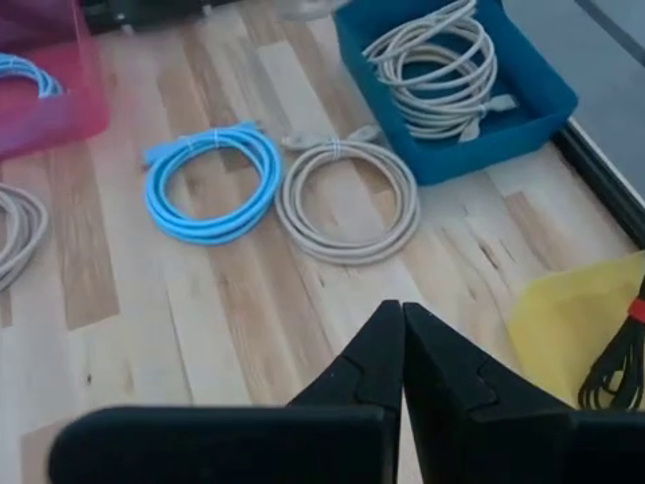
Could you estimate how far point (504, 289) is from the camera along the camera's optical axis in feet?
1.323

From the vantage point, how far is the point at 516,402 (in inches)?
2.22

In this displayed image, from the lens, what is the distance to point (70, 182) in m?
0.494

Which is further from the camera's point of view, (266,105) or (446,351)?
(266,105)

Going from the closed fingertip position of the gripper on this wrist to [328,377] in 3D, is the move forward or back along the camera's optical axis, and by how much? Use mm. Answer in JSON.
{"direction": "back", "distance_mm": 42}

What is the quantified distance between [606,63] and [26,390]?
2.310m

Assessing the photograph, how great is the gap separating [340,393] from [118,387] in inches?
15.00

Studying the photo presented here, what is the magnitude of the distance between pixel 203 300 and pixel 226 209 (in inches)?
4.00

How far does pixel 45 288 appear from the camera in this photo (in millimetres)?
434

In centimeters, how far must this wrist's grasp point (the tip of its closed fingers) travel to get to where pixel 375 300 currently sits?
30.3

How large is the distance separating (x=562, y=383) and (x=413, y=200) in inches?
8.66

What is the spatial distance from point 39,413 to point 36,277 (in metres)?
0.131

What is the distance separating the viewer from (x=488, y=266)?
41.6cm

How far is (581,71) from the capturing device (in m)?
1.826

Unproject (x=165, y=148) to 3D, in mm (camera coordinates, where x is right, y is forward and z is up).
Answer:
(-170, 493, 102)

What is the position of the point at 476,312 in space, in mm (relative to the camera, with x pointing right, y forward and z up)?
(144, 394, -66)

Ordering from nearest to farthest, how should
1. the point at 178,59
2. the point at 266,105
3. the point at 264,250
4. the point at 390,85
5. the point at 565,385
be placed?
the point at 565,385
the point at 264,250
the point at 390,85
the point at 266,105
the point at 178,59

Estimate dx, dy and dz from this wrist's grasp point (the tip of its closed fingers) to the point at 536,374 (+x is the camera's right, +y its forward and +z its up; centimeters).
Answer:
(16.4, 25.0, -9.5)

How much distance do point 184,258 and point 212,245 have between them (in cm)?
3.0

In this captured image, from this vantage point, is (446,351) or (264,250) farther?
(264,250)

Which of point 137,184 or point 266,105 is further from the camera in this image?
point 266,105

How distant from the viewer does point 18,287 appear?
436 millimetres

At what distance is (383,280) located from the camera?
416 millimetres

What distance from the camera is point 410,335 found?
0.272 ft

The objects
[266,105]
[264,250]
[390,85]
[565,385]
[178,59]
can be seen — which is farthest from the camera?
[178,59]

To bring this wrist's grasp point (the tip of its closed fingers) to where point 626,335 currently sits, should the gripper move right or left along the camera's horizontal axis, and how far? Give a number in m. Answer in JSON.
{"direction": "right", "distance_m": 0.221}

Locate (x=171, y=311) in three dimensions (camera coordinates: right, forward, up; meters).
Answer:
(-0.138, 0.414, -0.064)
